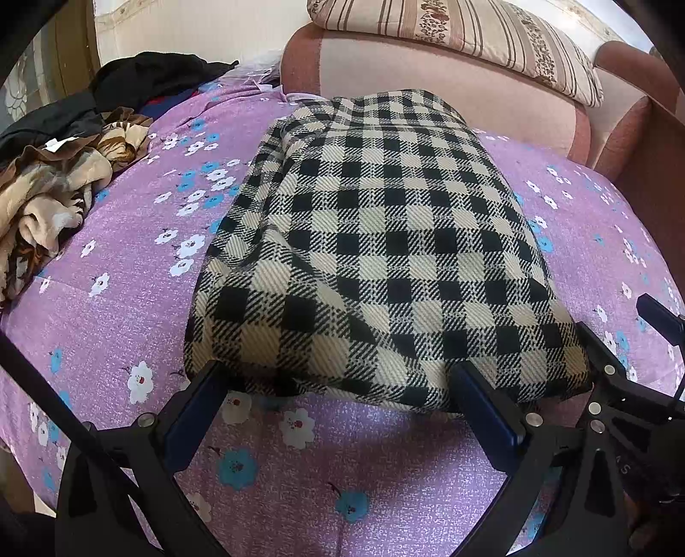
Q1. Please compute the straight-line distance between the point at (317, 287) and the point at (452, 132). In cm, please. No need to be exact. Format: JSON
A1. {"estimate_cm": 19}

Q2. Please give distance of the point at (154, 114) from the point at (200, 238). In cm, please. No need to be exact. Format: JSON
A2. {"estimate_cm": 48}

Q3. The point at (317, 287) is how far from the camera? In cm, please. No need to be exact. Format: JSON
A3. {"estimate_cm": 11}

